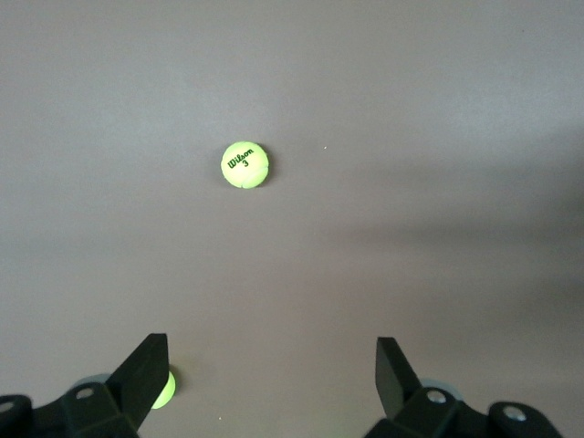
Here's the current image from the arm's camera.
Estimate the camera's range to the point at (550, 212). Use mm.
The depth is 555 millimetres.
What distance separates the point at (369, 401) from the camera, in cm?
Close to 63.7 centimetres.
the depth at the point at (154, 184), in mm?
The point at (154, 184) sits about 567 millimetres away.
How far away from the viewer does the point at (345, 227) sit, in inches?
Roughly 22.5 inches.
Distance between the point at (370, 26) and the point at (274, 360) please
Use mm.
About 560 millimetres.
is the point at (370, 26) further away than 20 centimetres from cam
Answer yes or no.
yes
